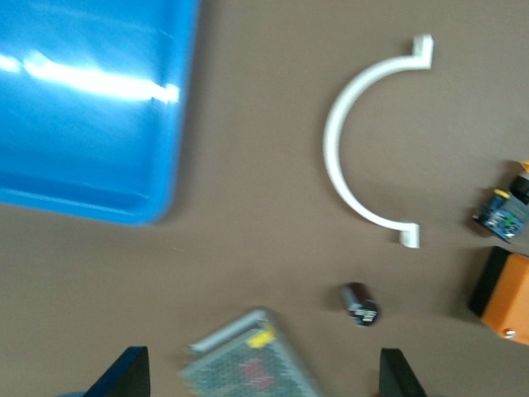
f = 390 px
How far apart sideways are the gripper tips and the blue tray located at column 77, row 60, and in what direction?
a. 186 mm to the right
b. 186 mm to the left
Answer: b.
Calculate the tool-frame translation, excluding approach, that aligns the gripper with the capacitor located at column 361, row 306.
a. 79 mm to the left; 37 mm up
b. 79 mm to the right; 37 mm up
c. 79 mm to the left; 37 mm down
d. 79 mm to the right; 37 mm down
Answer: d.
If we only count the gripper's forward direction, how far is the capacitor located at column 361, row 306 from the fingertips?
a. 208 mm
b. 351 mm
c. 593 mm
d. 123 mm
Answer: a.
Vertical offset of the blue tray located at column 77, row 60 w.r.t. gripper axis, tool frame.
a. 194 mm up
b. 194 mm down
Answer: a.
